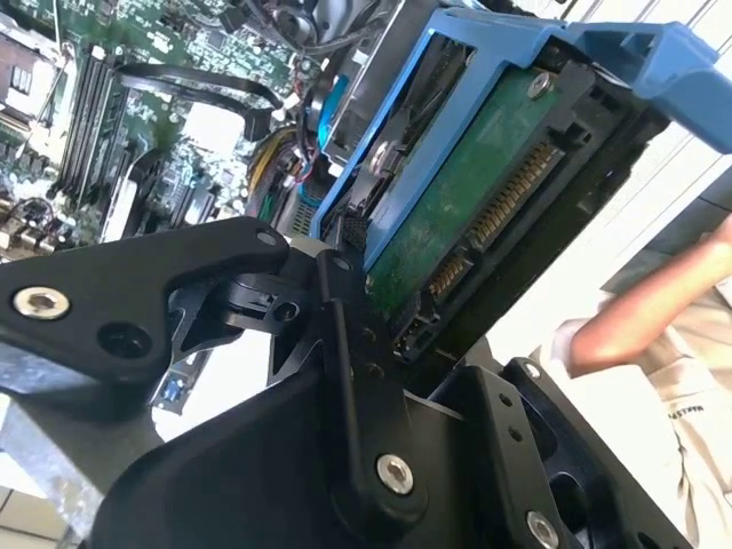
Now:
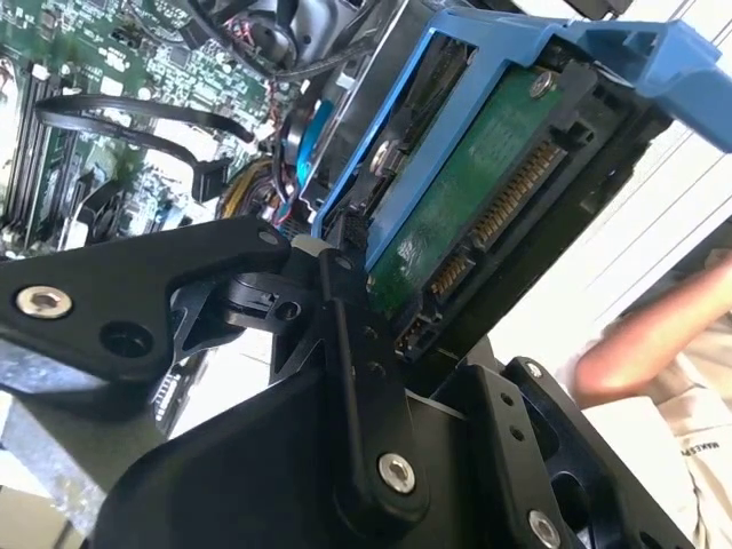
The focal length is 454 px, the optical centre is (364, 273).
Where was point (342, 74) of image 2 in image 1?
[358, 51]
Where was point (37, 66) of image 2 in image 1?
[96, 48]
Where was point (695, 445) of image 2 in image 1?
[682, 408]
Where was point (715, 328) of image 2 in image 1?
[702, 303]
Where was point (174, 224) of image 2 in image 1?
[204, 191]
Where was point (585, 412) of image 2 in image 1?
[578, 379]
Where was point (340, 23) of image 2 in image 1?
[355, 10]
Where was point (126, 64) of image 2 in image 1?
[170, 46]
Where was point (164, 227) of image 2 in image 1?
[197, 192]
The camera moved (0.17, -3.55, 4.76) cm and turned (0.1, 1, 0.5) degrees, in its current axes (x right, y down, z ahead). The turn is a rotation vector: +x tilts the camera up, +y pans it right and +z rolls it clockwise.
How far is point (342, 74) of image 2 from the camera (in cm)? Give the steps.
Same point in image 1: (358, 51)
Lens distortion: small
Corrected for the turn = (358, 51) rotated by (-0.1, -1, -0.5) degrees = (348, 52)
Disparity in y = 52 − 74 = -22 px
Pixels from centre = 52 − 273 = -221 px
Depth = (focal length × move down − pixels from centre × move ahead) ÷ disparity = (454 × (-3.55) − (-221) × 4.76) ÷ (-22) = (-1611.7 − (-1051.96)) ÷ (-22) = -559.74 ÷ (-22) = 25.4 cm
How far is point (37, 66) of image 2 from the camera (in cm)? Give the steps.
Same point in image 1: (96, 48)
Lens distortion: small
Corrected for the turn = (96, 48) rotated by (-0.1, -1, -0.5) degrees = (83, 49)
Disparity in x = 83 − 37 = 46 px
Pixels from centre = 83 − 364 = -281 px
Depth = (focal length × move right − pixels from centre × move ahead) ÷ disparity = (454 × 0.17 − (-281) × 4.76) ÷ 46 = (77.18 − (-1337.56)) ÷ 46 = 1414.74 ÷ 46 = 30.8 cm
